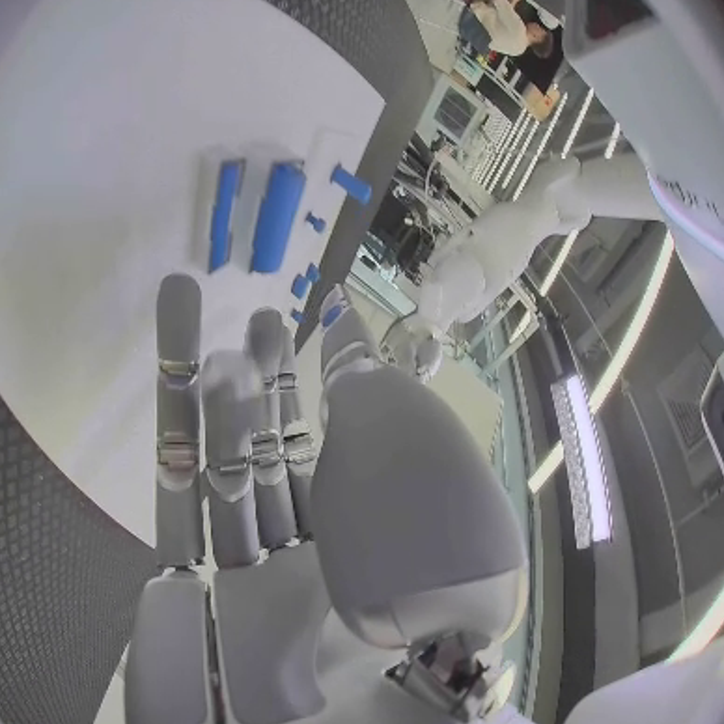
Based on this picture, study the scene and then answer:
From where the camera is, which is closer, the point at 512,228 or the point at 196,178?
the point at 196,178

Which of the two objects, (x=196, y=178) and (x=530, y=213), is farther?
(x=530, y=213)

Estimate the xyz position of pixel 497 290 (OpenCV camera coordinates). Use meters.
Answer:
(0.228, -0.099, 0.389)

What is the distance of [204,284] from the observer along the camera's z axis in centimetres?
13.9

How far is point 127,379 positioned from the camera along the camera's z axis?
0.103m

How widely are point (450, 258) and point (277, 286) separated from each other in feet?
0.905

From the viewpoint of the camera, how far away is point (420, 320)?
422mm

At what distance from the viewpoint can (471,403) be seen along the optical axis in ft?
3.895

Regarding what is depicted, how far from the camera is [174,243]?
10.0 centimetres

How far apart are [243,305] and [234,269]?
0.043 metres

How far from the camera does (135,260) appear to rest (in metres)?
0.080

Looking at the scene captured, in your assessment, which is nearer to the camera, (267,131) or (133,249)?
(133,249)

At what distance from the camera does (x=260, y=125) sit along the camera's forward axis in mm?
114

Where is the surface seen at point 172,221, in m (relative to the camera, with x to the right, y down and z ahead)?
(-0.088, -0.056, 0.092)

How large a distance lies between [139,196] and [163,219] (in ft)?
0.058

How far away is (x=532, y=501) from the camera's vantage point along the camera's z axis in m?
1.692

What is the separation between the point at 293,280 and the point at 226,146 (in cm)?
21.1

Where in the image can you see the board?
(71, 187)
